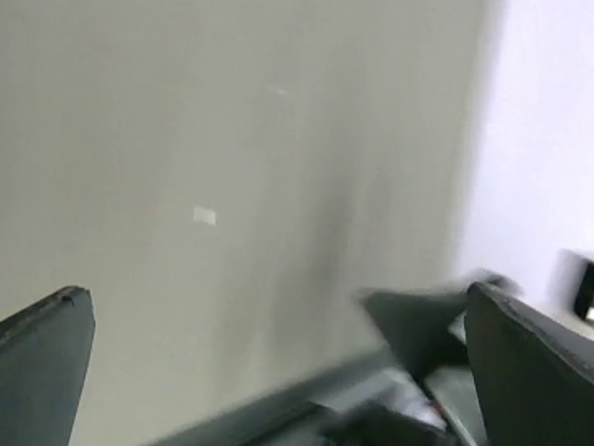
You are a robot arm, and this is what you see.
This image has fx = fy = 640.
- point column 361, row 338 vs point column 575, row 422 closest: point column 575, row 422
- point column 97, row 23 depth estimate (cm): 25
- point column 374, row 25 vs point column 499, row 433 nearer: point column 499, row 433
